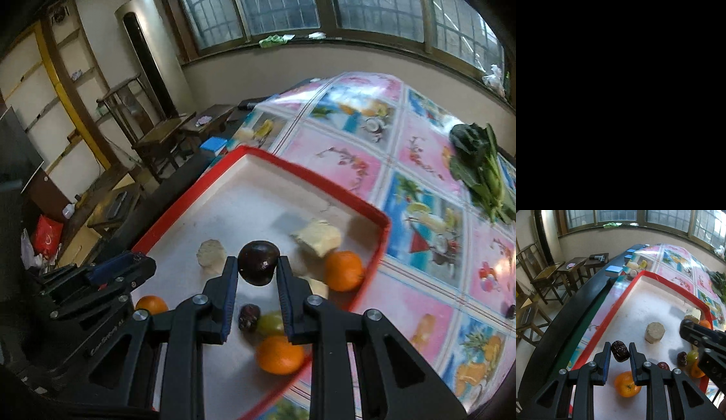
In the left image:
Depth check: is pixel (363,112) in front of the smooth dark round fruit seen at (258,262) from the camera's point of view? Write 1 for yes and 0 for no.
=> 0
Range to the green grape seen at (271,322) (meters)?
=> I'd say 0.130 meters.
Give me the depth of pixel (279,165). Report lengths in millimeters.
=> Somewhere near 212 millimeters.
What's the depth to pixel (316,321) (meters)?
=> It's roughly 0.067 meters from the lens.
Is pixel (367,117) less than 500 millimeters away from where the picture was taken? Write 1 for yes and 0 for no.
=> 1
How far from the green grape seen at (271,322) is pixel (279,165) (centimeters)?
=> My estimate is 15.6 centimeters.
